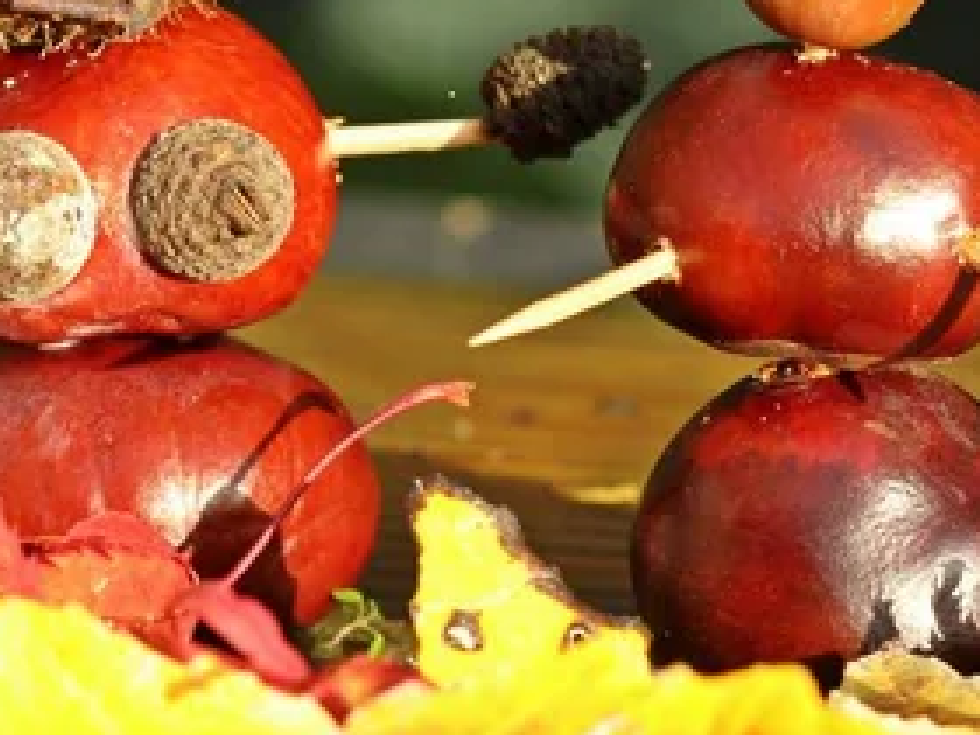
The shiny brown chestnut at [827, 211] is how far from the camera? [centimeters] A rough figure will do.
29 centimeters
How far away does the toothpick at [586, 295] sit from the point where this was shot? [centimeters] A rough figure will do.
29 centimeters
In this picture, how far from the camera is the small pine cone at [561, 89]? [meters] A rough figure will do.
0.32 meters
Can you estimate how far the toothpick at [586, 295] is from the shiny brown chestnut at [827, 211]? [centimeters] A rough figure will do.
2 centimeters
